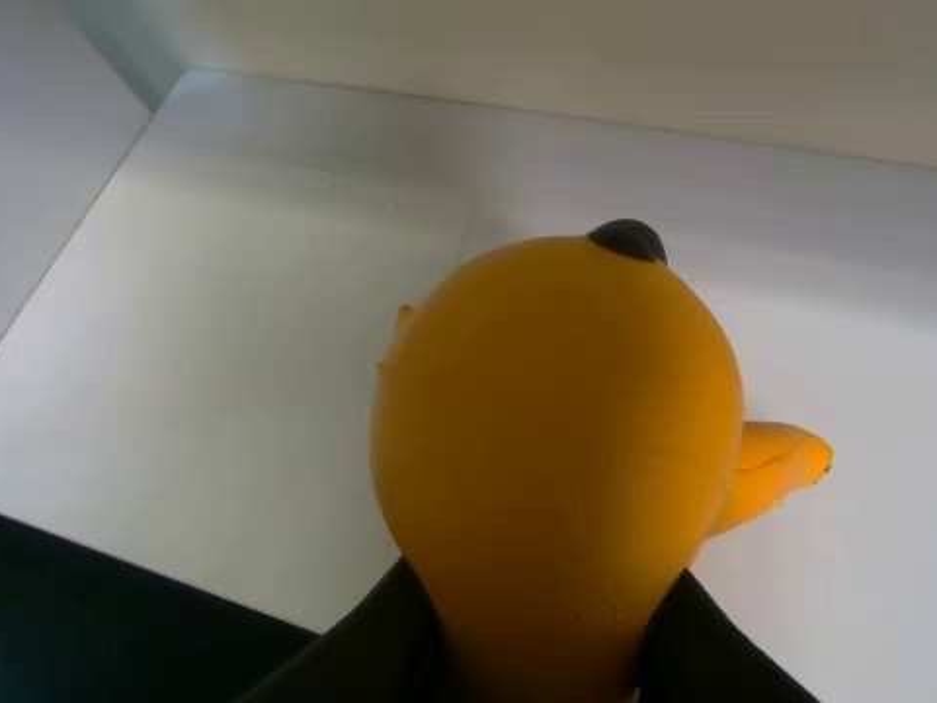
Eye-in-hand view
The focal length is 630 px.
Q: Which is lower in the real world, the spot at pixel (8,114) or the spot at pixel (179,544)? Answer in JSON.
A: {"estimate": "spot at pixel (179,544)"}
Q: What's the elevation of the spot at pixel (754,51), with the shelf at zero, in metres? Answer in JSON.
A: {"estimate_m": 0.039}
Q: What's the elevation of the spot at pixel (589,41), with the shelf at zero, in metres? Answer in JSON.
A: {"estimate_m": 0.037}
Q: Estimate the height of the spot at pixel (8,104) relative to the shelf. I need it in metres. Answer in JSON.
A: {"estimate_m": 0.045}
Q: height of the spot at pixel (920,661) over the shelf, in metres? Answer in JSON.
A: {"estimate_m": 0.000}
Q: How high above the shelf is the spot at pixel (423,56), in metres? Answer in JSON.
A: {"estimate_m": 0.022}
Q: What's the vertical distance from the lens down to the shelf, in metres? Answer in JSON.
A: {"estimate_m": 0.182}
